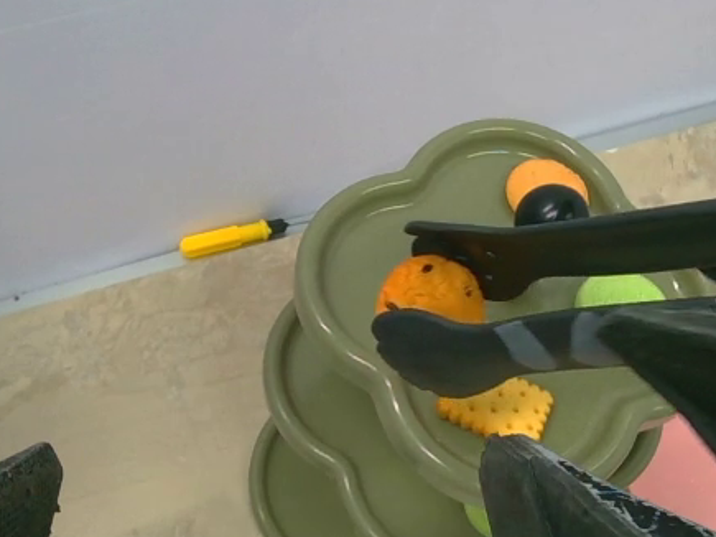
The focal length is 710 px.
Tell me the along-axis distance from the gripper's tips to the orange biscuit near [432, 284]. about 10.3cm
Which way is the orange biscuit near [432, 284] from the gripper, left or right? right
